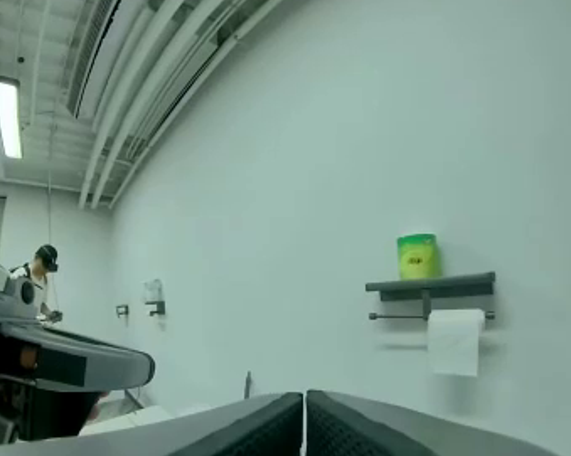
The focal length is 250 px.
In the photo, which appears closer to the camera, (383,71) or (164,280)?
(383,71)

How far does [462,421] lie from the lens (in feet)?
1.36

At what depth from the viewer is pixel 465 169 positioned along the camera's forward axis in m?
0.54

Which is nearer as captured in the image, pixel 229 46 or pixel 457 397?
pixel 457 397

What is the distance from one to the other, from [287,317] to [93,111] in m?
2.44

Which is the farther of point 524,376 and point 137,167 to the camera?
point 137,167

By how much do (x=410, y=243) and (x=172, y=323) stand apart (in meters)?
1.60

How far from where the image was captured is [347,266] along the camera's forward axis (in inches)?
28.69

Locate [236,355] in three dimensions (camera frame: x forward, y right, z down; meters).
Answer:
(1.041, -0.229, 0.569)

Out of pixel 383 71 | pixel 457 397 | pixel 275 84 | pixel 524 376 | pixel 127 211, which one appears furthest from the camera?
pixel 127 211

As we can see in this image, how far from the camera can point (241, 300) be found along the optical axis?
3.480ft

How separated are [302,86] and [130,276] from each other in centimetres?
248.7

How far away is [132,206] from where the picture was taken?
268.2 cm

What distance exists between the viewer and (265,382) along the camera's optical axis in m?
0.90

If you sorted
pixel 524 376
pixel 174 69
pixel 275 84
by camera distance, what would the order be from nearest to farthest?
pixel 524 376 → pixel 275 84 → pixel 174 69

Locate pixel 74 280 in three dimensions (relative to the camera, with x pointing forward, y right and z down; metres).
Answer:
(2.965, -2.947, 0.623)

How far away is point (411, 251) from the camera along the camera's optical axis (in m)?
0.52

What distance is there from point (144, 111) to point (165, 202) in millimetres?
853

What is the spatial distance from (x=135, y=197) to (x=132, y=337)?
1.50 meters

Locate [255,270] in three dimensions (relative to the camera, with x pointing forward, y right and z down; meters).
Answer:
(1.025, -0.126, 0.171)

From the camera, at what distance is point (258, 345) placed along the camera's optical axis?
0.95 m

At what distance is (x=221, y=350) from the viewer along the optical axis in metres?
1.13

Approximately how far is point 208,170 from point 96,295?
2.96 metres
